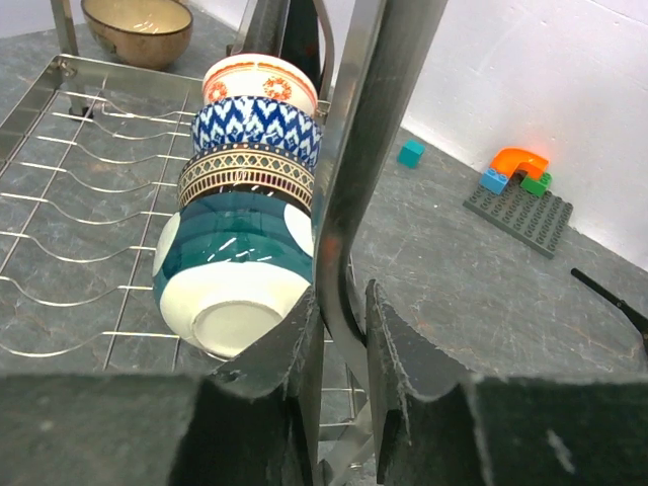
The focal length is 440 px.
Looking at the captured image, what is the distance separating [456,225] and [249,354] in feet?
1.55

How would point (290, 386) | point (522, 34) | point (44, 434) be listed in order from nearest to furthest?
point (44, 434), point (290, 386), point (522, 34)

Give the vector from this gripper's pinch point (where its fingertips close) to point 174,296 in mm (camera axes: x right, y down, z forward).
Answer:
(-88, 11, 92)

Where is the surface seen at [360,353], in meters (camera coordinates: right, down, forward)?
(0.011, 0.033, 0.131)

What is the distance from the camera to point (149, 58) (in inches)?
22.10

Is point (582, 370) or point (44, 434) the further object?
point (582, 370)

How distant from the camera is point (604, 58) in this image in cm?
48.5

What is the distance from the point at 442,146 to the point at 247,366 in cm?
61.9

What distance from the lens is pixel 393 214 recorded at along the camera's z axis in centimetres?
51.2

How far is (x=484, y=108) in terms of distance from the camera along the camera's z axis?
59.8 centimetres

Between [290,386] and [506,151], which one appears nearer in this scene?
[290,386]

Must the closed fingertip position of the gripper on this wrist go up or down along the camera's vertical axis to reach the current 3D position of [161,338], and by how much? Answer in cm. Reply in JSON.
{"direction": "down", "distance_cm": 5.8}

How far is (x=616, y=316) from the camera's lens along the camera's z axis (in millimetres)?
480

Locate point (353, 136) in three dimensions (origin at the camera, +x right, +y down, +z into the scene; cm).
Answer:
(0.6, -2.0, 8.2)

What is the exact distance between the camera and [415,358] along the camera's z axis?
83 millimetres

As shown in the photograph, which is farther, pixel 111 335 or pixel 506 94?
pixel 506 94

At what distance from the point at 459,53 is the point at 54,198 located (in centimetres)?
50.8

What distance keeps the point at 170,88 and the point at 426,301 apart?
15.22 inches

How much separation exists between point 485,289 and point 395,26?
1.431 ft

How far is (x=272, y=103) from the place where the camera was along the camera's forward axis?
1.129ft

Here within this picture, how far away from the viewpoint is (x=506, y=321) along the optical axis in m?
0.44

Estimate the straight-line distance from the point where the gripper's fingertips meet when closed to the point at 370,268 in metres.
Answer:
0.30

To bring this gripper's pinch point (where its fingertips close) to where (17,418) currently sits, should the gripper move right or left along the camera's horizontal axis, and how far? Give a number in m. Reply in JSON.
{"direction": "left", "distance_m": 0.030}

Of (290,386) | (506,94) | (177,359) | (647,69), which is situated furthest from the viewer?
(506,94)

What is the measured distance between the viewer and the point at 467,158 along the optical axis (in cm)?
64.6

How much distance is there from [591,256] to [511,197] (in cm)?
12.6

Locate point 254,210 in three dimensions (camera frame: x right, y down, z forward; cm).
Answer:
(-4.1, -1.9, 26.3)
